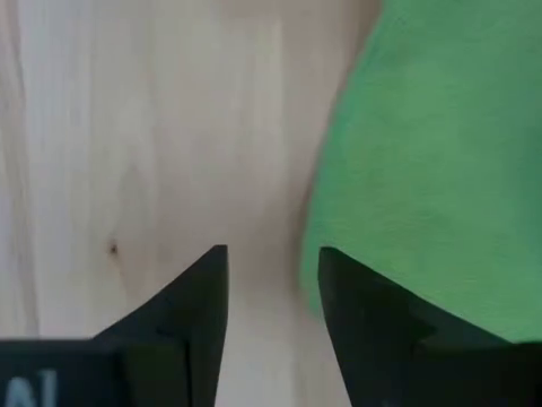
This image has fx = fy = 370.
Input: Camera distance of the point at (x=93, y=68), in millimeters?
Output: Close to 121 mm.
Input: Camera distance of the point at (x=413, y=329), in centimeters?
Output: 6.4 cm, roughly.
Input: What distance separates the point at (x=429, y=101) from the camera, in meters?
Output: 0.131 m.
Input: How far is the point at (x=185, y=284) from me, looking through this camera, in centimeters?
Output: Looks like 7.8 cm.
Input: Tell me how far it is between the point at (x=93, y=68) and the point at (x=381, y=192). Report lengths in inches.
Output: Estimated: 4.3 in.
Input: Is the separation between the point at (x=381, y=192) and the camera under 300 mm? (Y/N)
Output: Y
